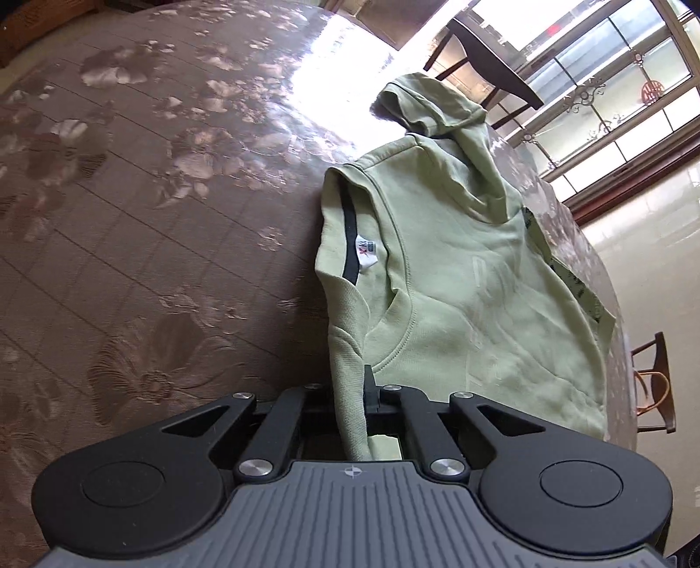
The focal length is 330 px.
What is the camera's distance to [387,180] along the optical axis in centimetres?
25.2

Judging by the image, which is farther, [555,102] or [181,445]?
[555,102]

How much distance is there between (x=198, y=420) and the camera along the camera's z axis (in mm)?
79

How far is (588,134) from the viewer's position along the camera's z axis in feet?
5.807

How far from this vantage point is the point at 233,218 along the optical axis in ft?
0.672

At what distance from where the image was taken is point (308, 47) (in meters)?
0.350

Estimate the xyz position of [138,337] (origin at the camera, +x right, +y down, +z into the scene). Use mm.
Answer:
(-117, 22, 149)

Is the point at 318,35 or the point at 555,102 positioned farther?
the point at 555,102

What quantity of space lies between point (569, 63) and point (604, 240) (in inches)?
54.08

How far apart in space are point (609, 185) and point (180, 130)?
287.4cm

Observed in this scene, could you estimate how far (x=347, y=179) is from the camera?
223mm

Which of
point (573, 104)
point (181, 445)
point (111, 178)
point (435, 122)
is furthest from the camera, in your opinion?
point (573, 104)

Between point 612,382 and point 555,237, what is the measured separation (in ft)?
1.154

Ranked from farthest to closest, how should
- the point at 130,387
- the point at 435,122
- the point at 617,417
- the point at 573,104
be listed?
the point at 573,104
the point at 617,417
the point at 435,122
the point at 130,387

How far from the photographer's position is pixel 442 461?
0.063m

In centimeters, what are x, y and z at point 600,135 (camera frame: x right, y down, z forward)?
(184.3, -120.7, 171.3)

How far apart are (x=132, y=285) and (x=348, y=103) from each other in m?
0.304

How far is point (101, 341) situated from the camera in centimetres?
13.6

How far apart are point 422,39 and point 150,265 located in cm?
335.8

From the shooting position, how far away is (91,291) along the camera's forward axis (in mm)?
140

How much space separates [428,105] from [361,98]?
0.089m

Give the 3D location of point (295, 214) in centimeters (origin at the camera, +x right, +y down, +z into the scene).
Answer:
(-4.3, -6.0, 23.3)
